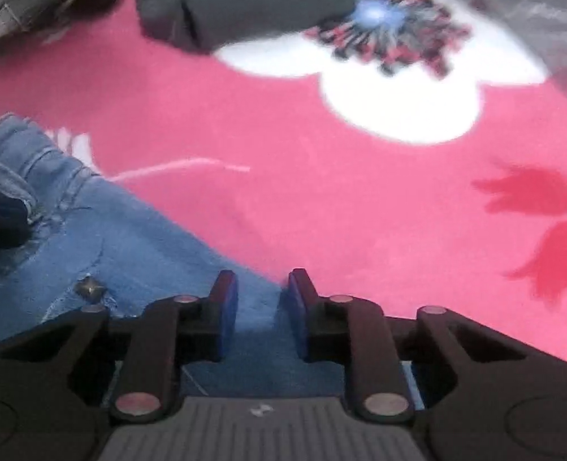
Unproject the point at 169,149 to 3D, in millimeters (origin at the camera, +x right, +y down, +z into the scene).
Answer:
(-59, -42, 211)

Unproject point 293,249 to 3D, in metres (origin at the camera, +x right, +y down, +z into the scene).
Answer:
(0.005, 0.008, 0.190)

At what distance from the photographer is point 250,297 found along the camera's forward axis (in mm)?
152

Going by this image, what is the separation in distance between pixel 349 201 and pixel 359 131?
4.6cm

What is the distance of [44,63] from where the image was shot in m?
0.239

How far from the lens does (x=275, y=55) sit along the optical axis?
25.0cm

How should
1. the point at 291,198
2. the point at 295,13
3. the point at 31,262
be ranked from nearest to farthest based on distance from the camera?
the point at 31,262 < the point at 291,198 < the point at 295,13

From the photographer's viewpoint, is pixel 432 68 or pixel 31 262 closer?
pixel 31 262

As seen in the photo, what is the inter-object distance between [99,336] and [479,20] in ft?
1.096

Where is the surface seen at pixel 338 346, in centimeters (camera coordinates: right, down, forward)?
(1.3, 2.7, 9.6)

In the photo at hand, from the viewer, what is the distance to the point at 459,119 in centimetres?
23.0

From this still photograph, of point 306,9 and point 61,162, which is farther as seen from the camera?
point 306,9

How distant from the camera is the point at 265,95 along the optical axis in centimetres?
23.3

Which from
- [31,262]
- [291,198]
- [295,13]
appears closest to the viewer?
[31,262]

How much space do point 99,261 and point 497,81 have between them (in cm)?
26.1

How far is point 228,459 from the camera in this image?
0.047m

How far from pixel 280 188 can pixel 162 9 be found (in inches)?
5.79

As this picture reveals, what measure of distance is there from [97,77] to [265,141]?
11.9cm

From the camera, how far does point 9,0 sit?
0.690 feet

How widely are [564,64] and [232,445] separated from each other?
318mm

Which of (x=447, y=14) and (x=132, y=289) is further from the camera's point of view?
(x=447, y=14)

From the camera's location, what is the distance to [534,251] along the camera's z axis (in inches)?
7.49

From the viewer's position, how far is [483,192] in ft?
0.678
